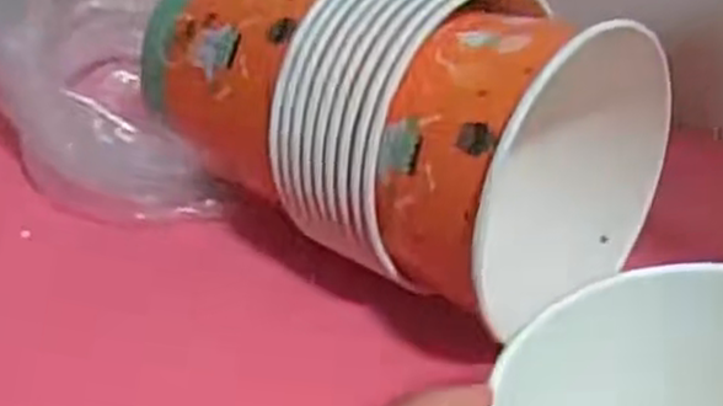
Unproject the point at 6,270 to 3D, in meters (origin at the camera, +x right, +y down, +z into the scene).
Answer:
(-0.328, 0.062, 0.868)

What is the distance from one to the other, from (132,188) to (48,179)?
0.068m

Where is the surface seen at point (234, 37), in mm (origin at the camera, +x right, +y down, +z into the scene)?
(-66, -86, 489)

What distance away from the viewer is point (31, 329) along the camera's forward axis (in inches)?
34.55

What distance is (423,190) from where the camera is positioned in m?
0.408

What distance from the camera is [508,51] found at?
408 millimetres

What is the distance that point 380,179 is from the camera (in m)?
0.424

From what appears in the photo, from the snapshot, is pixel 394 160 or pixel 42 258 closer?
pixel 394 160

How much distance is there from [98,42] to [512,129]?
1.334 feet

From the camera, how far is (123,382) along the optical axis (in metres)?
0.913

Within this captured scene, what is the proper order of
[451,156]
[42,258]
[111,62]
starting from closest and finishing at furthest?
1. [451,156]
2. [111,62]
3. [42,258]

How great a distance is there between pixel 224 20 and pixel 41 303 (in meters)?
0.495

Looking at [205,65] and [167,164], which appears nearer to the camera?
[205,65]

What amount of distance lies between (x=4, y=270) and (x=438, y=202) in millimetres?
593

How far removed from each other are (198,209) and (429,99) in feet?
0.685

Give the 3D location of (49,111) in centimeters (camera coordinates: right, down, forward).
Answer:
(-19.1, -5.6, 57.8)

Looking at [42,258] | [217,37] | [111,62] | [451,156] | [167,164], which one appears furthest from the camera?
[42,258]

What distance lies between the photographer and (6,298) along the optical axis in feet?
2.846

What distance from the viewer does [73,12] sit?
676 millimetres

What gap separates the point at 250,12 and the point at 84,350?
51.6cm

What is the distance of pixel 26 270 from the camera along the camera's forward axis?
2.877ft

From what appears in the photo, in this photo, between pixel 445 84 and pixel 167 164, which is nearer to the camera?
pixel 445 84

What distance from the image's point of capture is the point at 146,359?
0.921 m
